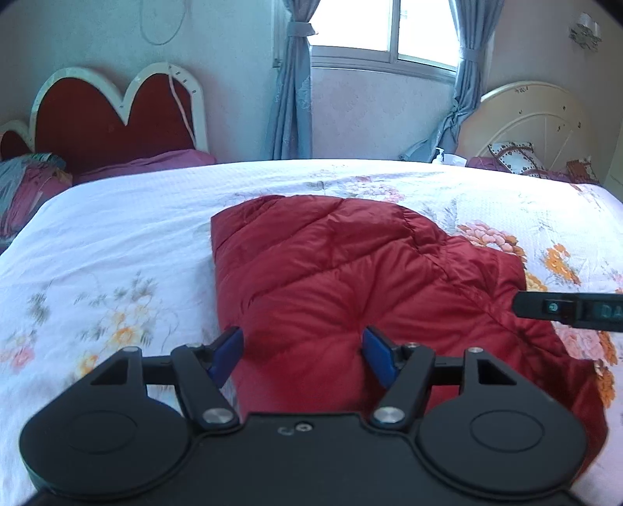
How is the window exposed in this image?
Overexposed, bright white
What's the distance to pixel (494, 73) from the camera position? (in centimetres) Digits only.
109.1
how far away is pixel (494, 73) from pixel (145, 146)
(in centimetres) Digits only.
186.5
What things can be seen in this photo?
A folded red padded item on a floral bedspread, two headboards, pillows, a window with curtains, a wall lamp and a black gripper are in view.
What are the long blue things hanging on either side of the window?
They are curtains, gathered with tiebacks.
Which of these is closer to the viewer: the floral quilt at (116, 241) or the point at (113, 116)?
floral quilt
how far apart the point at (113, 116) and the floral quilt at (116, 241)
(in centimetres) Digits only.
116.4
